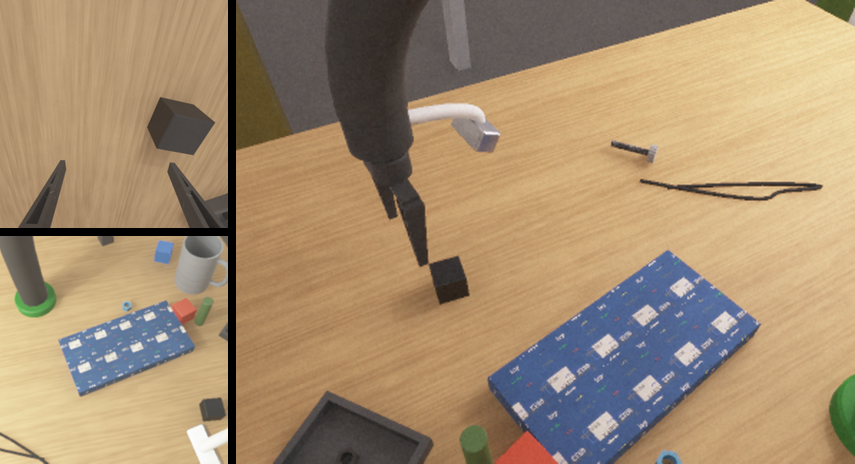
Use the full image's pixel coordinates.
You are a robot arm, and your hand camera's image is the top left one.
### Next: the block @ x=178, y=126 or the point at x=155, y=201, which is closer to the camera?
The block @ x=178, y=126, it seems.

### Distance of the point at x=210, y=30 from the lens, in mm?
Somewhere near 118 mm.

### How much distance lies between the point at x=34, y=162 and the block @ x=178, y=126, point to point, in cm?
~15.2 cm

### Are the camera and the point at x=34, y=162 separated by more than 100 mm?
yep

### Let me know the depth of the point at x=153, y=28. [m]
About 0.115 m from the camera.

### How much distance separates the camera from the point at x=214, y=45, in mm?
124 mm, roughly.

